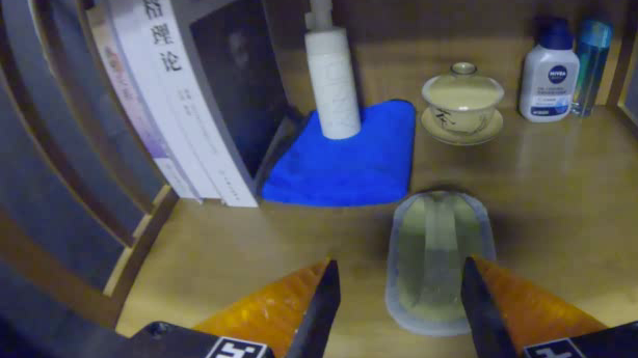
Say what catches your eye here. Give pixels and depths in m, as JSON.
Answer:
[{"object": "wooden countertop", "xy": [596, 221], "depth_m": 0.196}, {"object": "blue cap", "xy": [556, 35], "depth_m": 0.237}, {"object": "saucer", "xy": [466, 140], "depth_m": 0.308}, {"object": "white pump bottle", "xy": [331, 76], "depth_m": 0.329}, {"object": "slim blue bottle", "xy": [591, 60], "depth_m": 0.245}, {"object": "folded blue cloth", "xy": [347, 164], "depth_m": 0.315}]

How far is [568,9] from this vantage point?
0.235 m

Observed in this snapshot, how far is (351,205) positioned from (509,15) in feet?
0.911

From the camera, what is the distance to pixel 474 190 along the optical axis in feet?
0.870

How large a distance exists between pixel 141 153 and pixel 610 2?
548 millimetres

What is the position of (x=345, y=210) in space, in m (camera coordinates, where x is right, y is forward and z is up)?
(0.022, 0.293, -0.031)

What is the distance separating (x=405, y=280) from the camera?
0.219 m

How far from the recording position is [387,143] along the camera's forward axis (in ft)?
1.065

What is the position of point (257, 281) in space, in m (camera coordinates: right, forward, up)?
(-0.053, 0.253, -0.094)

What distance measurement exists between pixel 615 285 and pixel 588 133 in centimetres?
20.9

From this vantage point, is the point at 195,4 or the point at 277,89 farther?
the point at 277,89

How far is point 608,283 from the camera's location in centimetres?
15.7

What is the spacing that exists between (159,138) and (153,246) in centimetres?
12.2

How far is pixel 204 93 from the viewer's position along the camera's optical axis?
0.257m

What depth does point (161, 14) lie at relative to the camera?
0.665ft

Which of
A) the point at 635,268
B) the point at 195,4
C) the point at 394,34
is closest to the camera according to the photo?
the point at 635,268

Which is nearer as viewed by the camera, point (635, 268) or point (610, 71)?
point (635, 268)

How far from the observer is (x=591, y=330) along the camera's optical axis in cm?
6.6
